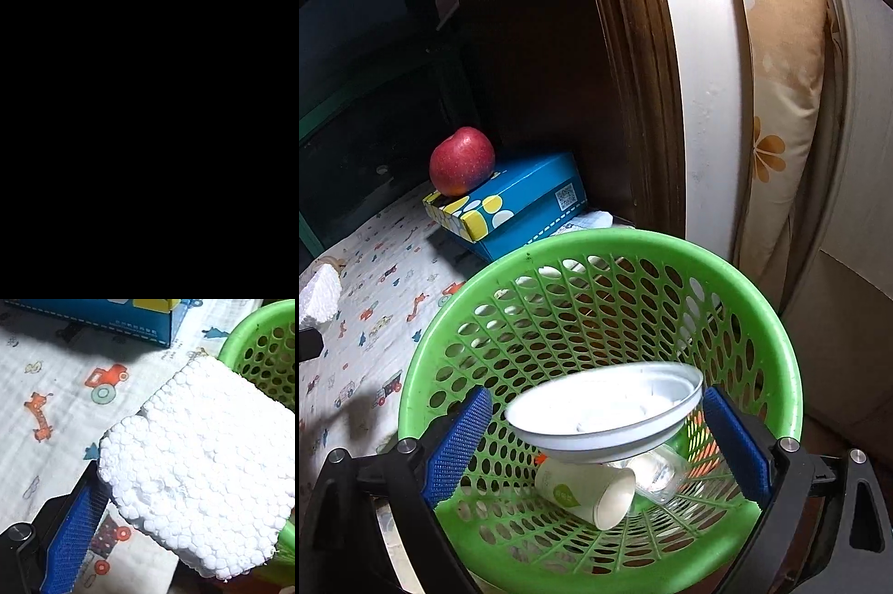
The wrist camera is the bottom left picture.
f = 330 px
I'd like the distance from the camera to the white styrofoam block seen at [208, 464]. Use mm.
Relative to the camera, the white styrofoam block seen at [208, 464] sits at a depth of 100 mm.
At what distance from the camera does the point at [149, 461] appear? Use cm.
From the lens, the point at [149, 461] is about 10.1 cm away.
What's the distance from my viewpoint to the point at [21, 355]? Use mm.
The point at [21, 355] appears at a camera distance of 311 mm.
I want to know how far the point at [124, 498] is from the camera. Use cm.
The distance between the lens and the point at [124, 498] is 9.7 cm.
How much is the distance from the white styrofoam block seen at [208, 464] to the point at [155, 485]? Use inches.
The white styrofoam block seen at [208, 464] and the point at [155, 485] are 0.7 in apart.
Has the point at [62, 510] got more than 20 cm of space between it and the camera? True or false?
false
